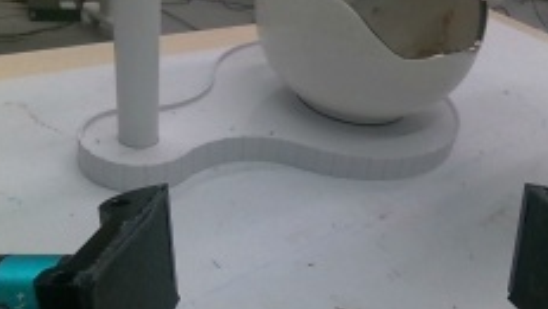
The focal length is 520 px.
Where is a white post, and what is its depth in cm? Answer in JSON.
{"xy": [129, 70], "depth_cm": 23.5}
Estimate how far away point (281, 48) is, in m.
0.28
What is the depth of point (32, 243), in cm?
21.2
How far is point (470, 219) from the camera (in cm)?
28.2
